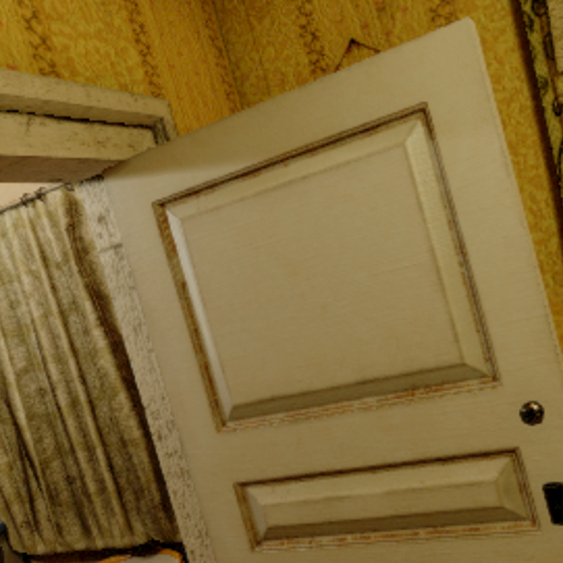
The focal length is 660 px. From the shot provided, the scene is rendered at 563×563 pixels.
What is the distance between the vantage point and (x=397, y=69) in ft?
5.12

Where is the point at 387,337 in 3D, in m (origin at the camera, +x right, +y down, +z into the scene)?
(0.27, 0.14, 1.66)

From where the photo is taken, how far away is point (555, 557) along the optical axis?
5.07ft

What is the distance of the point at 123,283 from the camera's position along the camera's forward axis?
2.06 meters

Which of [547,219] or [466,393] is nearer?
[466,393]

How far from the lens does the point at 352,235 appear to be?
1.67 meters

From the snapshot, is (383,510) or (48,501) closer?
(383,510)

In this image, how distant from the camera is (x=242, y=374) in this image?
1.87 meters

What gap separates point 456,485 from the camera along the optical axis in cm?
163

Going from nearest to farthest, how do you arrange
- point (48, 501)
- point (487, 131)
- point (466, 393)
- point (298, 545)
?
1. point (487, 131)
2. point (466, 393)
3. point (298, 545)
4. point (48, 501)

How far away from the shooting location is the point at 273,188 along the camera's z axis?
5.74 feet

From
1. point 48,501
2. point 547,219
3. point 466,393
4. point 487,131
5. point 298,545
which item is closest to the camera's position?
point 487,131

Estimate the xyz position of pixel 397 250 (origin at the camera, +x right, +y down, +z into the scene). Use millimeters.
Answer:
(289, -75, 1620)

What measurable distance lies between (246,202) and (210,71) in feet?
3.26

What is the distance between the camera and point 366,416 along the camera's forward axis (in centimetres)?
172

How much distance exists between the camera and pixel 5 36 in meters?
1.72

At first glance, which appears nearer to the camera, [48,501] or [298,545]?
[298,545]

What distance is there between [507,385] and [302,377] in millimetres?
538

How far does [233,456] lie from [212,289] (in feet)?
1.60

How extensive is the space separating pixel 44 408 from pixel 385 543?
2.15 meters

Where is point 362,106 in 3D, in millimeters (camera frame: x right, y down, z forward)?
(200, -421, 1612)

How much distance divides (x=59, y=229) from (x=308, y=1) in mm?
1488

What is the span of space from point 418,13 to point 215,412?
5.09ft
